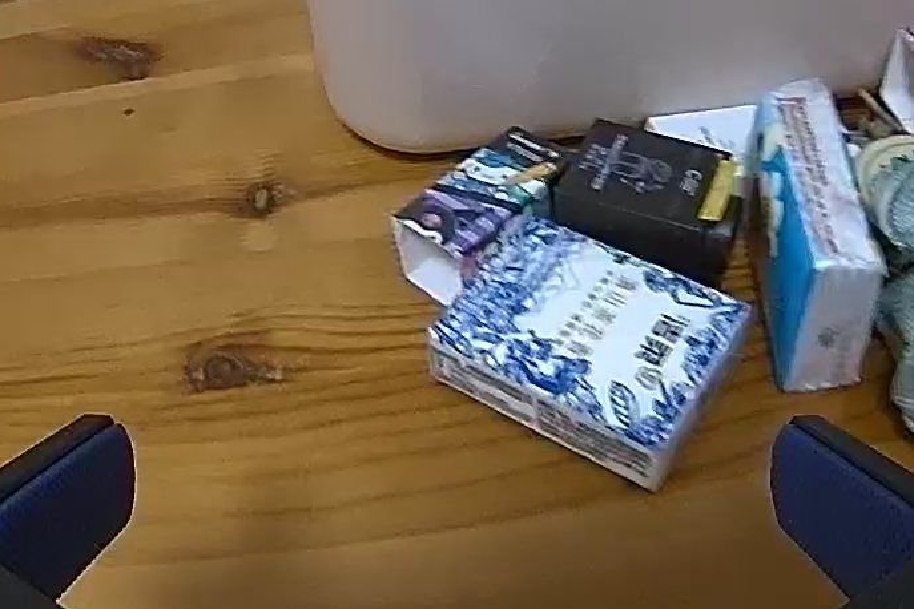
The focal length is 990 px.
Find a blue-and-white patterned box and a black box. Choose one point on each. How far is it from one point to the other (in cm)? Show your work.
Blue-and-white patterned box: at (590, 349), depth ≈ 22.6 cm
Black box: at (643, 184), depth ≈ 25.3 cm
Offset in the image plane ≈ 4.2 cm
Depth offset = 25.3 − 22.6 = 2.7 cm
Distance = √(offset in the image plane² + depth offset²) = √(4.2² + 2.7²) = 5.0 cm
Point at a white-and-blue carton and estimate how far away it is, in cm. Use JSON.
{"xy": [816, 249], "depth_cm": 21.1}
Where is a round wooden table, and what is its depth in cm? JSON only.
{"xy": [56, 249], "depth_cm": 29.3}
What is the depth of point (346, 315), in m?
0.268
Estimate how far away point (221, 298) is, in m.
0.275
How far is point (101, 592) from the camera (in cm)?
20.8
